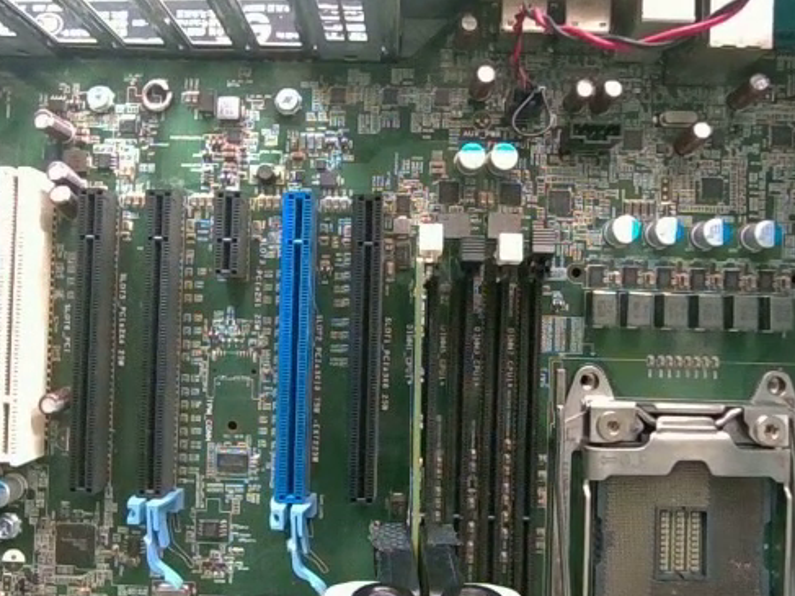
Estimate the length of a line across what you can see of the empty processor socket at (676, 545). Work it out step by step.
Physical size ≈ 4.8 cm
Endpoints: (601, 543), (762, 549)
Size in pixels = √((762 - 601)² + (549 - 543)²) = 161 px
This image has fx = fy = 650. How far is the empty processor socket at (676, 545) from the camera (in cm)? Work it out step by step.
Distance = focal length × physical size / size in pixels = 650 × 4.8 / 161 = 19.4 cm
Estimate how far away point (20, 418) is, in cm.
18.5
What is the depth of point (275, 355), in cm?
19.6
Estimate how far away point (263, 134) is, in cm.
19.7
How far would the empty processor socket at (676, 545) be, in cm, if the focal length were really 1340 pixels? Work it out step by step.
Distance = focal length × physical size / size in pixels = 1340 × 4.8 / 161 = 40.0 cm
